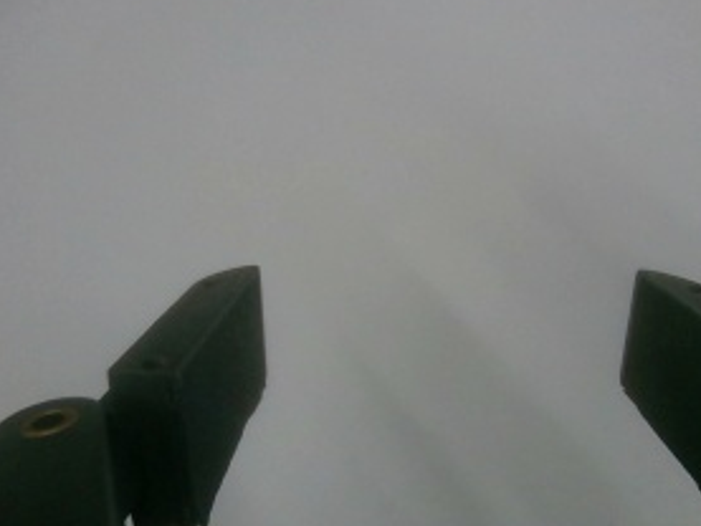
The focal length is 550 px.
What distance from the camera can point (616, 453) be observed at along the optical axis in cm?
17.2

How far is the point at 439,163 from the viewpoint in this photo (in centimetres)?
23.0

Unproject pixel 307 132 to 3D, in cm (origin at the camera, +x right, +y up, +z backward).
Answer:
(-1.8, 5.7, -24.1)

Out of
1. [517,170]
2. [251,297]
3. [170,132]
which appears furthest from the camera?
[170,132]

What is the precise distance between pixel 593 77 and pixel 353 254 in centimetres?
14.4

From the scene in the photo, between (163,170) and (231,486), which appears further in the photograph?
(163,170)

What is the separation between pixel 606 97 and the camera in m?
0.242

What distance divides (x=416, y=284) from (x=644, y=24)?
0.186m

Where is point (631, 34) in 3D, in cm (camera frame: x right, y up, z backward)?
(13.9, 11.3, -26.0)

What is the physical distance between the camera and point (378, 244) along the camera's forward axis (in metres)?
0.213

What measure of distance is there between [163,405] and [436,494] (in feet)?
0.414

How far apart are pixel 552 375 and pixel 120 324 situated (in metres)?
0.156

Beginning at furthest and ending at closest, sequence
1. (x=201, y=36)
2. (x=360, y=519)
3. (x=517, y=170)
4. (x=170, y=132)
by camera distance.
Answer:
1. (x=201, y=36)
2. (x=170, y=132)
3. (x=517, y=170)
4. (x=360, y=519)

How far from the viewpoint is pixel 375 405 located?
0.185 m

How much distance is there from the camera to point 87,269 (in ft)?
0.716

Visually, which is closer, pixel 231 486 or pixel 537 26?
pixel 231 486

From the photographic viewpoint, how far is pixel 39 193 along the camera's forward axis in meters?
0.236

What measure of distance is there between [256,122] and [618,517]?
205 mm

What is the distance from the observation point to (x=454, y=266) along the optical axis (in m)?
0.207

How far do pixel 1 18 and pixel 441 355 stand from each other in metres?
0.273

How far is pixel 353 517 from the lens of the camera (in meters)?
0.170

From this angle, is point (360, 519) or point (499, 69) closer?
point (360, 519)

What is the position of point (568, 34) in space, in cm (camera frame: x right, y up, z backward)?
(10.7, 11.3, -26.2)
